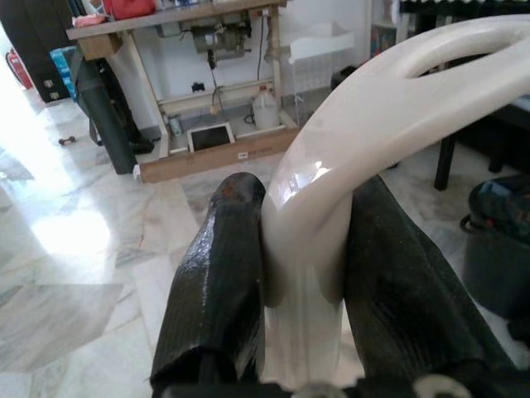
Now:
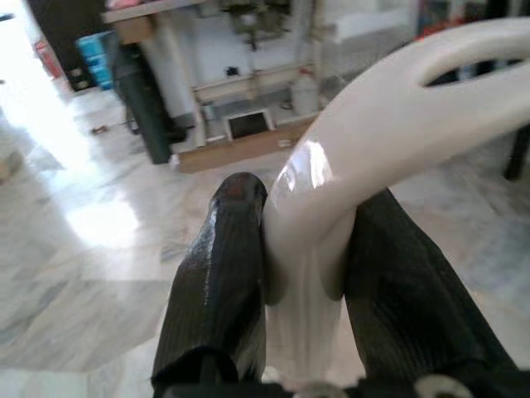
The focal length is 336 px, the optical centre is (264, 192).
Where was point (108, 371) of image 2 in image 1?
[54, 368]
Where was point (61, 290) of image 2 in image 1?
[14, 295]
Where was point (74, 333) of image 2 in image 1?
[23, 335]
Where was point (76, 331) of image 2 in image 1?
[26, 332]
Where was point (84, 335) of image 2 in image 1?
[33, 336]
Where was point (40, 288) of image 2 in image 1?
out of view
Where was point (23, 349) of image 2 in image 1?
out of view
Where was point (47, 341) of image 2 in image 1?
out of view
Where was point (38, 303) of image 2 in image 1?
out of view
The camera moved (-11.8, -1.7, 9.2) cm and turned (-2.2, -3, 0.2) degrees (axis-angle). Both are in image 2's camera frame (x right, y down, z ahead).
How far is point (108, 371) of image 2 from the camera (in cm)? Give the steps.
Same point in image 1: (54, 368)
Lens distortion: small
Without the rotation = (54, 368) rotated by (2.2, 3, -0.2) degrees = (82, 348)
Shift in x = 82 - 108 = -26 px
Pixels from centre = 82 - 264 = -182 px
Depth = (focal length * move right - pixels from centre * move ahead) / shift = (336 * (-11.8) - (-182) * 9.2) / (-26) = (-3964.8 - (-1674.4)) / (-26) = -2290.4 / (-26) = 88.1 cm
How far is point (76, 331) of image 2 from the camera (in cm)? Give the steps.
Same point in image 1: (26, 332)
Lens distortion: small
Without the rotation = (26, 332) rotated by (2.2, 3, -0.2) degrees = (55, 313)
Shift in x = 55 - 76 = -21 px
Pixels from centre = 55 - 264 = -209 px
Depth = (focal length * move right - pixels from centre * move ahead) / shift = (336 * (-11.8) - (-209) * 9.2) / (-21) = (-3964.8 - (-1922.8)) / (-21) = -2042 / (-21) = 97.2 cm
